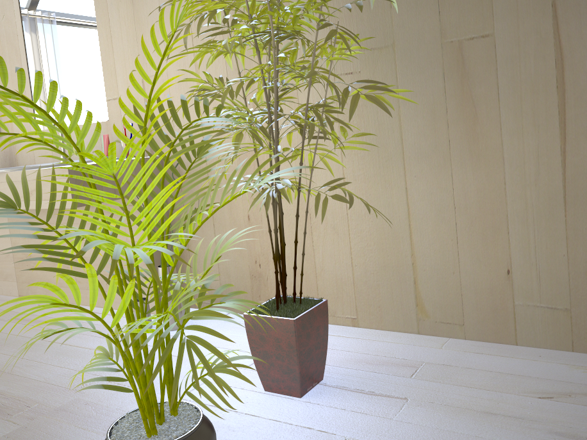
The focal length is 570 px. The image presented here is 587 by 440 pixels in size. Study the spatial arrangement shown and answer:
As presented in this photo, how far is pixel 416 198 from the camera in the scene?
2.13 meters

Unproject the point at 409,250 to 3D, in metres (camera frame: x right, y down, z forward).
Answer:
(0.45, 0.11, 2.19)

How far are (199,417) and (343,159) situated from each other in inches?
48.8

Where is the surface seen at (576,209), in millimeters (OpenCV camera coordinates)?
(924, -35, 1833)

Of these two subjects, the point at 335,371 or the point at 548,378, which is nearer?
the point at 548,378

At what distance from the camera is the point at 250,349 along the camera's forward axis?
1864 millimetres

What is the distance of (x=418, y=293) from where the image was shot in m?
2.20

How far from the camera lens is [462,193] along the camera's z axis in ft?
6.66

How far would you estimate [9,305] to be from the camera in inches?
132

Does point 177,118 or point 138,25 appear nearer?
point 177,118

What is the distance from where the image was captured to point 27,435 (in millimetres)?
1783

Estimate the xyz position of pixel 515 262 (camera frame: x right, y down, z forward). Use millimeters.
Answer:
(774, 149, 1976)

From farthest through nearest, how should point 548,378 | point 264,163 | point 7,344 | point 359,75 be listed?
1. point 7,344
2. point 359,75
3. point 548,378
4. point 264,163

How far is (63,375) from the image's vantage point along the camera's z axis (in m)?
2.21

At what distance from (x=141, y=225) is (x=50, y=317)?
2.12 m

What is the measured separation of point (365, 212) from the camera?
2.26 meters

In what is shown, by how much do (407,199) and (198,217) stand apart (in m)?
1.14

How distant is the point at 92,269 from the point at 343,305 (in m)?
1.48

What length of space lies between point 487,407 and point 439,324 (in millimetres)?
554

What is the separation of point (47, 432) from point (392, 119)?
1550mm

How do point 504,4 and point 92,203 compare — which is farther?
point 504,4

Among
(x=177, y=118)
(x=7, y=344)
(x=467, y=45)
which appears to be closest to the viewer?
(x=177, y=118)

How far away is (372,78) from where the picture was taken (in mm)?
2134
